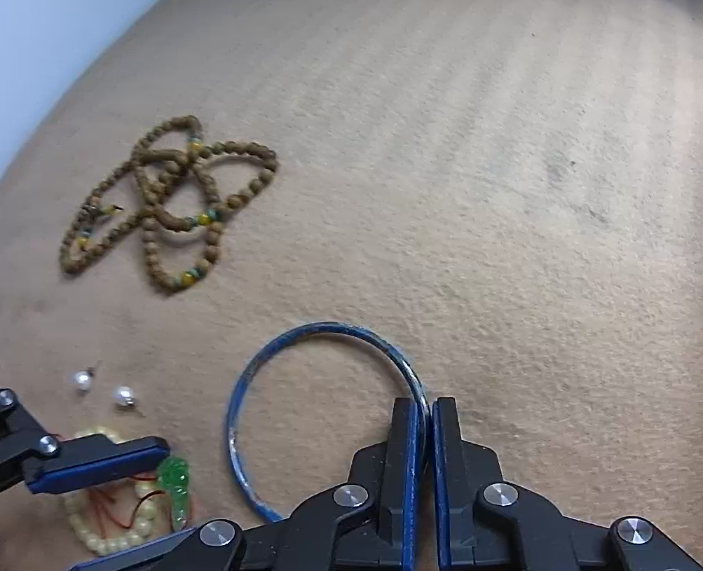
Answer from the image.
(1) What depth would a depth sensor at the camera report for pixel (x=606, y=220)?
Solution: Around 5.2 in
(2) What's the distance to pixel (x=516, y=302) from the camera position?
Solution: Around 5.1 in
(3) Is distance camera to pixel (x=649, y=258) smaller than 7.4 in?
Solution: Yes
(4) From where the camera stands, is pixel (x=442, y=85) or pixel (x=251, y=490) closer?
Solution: Pixel (x=251, y=490)
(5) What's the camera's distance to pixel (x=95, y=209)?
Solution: Around 8.7 in
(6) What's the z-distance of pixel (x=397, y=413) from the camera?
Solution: Around 4.3 in
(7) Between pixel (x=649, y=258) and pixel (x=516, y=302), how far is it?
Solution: Around 2.0 in
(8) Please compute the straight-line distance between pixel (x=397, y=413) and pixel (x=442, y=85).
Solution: Around 6.1 in
